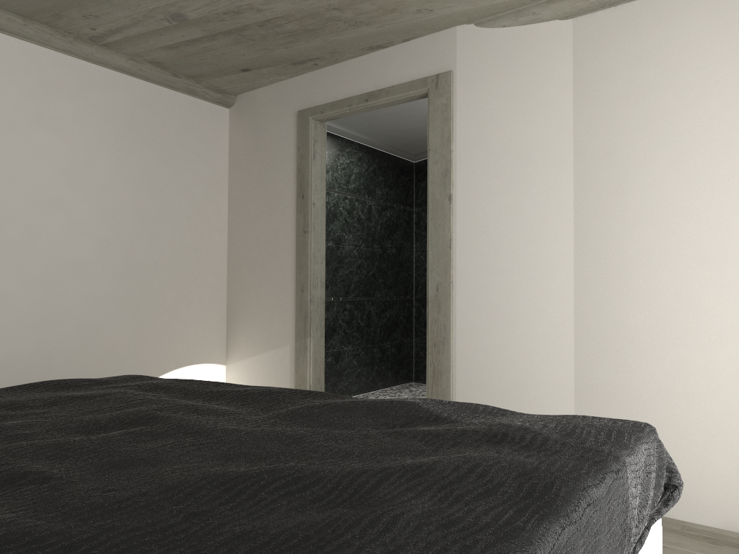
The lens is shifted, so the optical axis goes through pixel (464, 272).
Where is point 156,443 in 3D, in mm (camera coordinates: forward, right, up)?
(1430, -697, -388)

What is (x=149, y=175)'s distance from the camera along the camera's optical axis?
4.67 metres

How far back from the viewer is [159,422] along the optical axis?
162 centimetres

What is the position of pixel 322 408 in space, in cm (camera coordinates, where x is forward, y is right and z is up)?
(183, -41, -40)

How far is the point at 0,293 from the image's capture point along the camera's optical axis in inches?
149

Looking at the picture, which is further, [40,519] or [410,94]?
[410,94]

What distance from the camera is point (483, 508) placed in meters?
1.03

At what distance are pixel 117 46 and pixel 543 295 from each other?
10.9ft

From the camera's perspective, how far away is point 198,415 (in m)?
1.76

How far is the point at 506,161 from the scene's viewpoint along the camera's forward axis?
3738mm

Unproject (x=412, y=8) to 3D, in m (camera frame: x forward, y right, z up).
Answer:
(3.67, -0.30, 1.54)

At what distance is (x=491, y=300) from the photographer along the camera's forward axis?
3755 mm

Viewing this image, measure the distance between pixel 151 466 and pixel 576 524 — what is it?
83 cm

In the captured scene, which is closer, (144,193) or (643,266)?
(643,266)

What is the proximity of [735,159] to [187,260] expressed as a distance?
13.2 ft

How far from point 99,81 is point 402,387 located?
4553mm

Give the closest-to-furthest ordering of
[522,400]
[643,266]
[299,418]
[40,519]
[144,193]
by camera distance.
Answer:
[40,519], [299,418], [643,266], [522,400], [144,193]

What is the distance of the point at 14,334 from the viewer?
12.6 ft

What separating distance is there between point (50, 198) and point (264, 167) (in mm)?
1499

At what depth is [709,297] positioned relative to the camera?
10.1 ft

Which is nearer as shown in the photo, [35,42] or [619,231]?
[619,231]

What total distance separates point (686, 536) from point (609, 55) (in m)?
2.48

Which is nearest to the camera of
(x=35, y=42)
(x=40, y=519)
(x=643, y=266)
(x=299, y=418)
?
(x=40, y=519)
